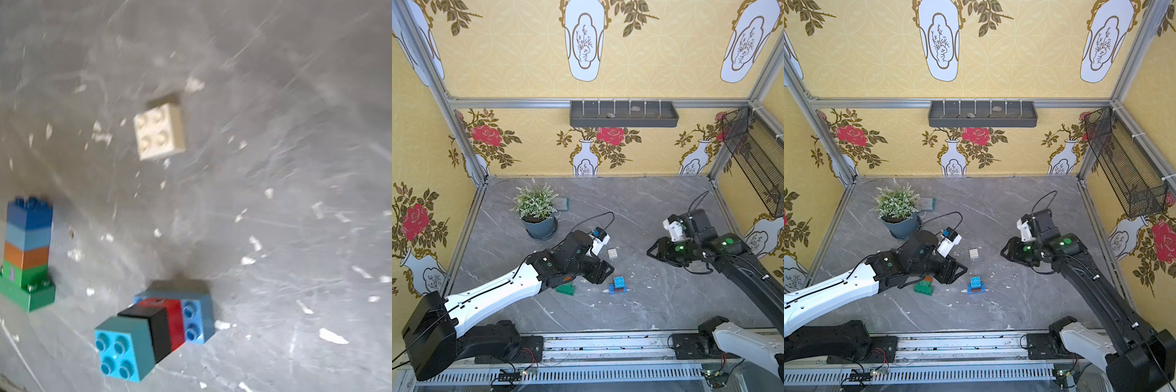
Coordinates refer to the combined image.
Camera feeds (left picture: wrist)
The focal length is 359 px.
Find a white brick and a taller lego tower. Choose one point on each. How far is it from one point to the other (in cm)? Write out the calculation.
White brick: pixel (158, 130), depth ≈ 27.0 cm
Taller lego tower: pixel (26, 258), depth ≈ 36.1 cm
Offset across the image ≈ 16.6 cm
Depth offset = 36.1 − 27.0 = 9.1 cm
Total distance = √(offset across the image² + depth offset²) = √(16.6² + 9.1²) = 18.9 cm
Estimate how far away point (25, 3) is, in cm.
36.5
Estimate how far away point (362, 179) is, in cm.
22.1
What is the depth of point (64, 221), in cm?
36.5
